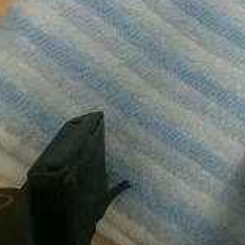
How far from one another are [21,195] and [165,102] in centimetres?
5.5

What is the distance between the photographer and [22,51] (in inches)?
4.97

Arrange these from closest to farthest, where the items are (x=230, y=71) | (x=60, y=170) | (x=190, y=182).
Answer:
1. (x=60, y=170)
2. (x=190, y=182)
3. (x=230, y=71)

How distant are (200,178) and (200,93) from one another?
0.034 m

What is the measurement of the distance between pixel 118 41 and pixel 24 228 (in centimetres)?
8.7

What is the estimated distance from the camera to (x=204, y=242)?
0.096 metres

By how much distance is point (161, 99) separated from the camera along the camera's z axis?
0.109 meters

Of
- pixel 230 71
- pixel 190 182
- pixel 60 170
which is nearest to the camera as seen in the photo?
pixel 60 170

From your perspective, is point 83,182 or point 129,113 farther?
point 129,113

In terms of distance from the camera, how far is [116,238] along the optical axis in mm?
118

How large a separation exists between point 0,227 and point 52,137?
48mm

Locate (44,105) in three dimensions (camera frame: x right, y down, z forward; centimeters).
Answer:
(-2.4, -0.5, 11.2)

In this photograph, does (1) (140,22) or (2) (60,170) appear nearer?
(2) (60,170)

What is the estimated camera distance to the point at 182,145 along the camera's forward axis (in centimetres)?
10.4

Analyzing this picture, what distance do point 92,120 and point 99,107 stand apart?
0.053 feet

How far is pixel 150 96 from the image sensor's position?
110mm

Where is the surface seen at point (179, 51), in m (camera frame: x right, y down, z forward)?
(0.022, -0.027, 0.129)

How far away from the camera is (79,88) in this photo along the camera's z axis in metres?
0.113

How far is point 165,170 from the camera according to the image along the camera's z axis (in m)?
0.104

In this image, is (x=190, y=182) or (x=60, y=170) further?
(x=190, y=182)

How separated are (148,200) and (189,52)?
59 mm

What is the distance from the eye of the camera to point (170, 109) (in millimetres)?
108

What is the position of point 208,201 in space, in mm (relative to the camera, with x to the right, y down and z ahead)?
(26, 24, 99)
